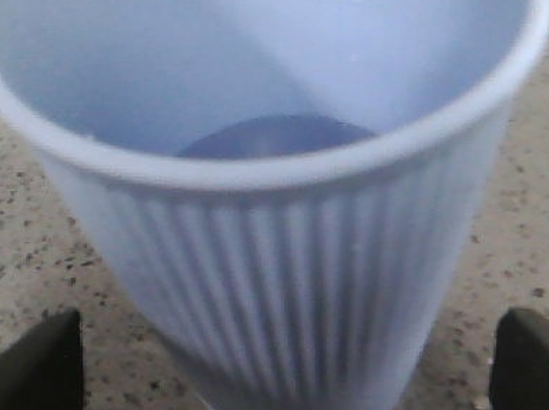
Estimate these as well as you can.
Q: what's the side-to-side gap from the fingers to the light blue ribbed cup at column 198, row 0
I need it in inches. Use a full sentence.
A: In the left-right direction, the light blue ribbed cup at column 198, row 0 is displaced from the claw by 0.8 in to the left.
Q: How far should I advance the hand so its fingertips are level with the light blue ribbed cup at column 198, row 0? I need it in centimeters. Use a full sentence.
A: Along the tool axis, the light blue ribbed cup at column 198, row 0 sits beyond the tool tip by 4.8 cm.
